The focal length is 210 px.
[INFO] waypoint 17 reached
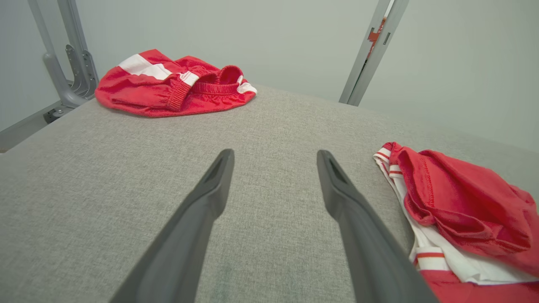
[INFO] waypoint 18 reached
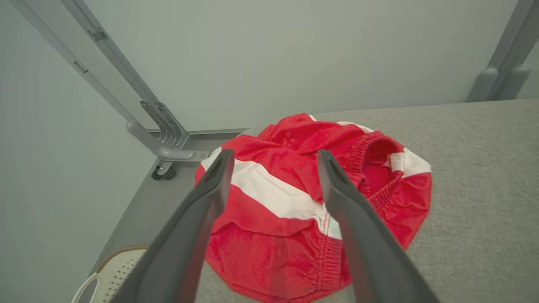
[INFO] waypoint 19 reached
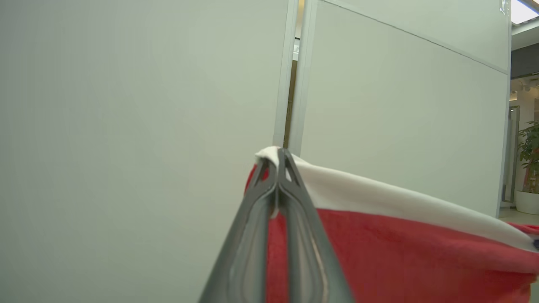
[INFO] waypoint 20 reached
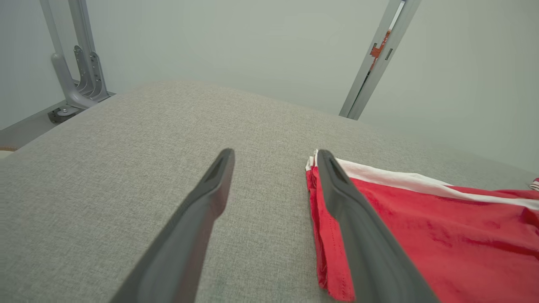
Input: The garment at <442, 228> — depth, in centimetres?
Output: 22.3
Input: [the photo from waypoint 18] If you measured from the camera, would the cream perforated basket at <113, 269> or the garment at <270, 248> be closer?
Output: garment
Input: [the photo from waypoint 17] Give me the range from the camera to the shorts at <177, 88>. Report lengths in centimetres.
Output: 28.2
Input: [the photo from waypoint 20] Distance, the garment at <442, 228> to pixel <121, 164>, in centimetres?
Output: 36.4
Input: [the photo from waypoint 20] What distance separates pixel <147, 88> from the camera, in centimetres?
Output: 38.6
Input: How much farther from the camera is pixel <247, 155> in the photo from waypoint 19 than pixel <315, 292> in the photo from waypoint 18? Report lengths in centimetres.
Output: 37.0
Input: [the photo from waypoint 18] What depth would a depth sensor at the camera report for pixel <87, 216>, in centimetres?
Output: 54.3
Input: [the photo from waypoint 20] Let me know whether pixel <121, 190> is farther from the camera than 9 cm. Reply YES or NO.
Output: YES.
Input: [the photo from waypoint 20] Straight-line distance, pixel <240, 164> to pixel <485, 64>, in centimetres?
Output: 82.0
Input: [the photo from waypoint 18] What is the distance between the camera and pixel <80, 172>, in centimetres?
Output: 53.2
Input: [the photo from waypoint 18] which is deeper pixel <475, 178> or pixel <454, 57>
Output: pixel <454, 57>
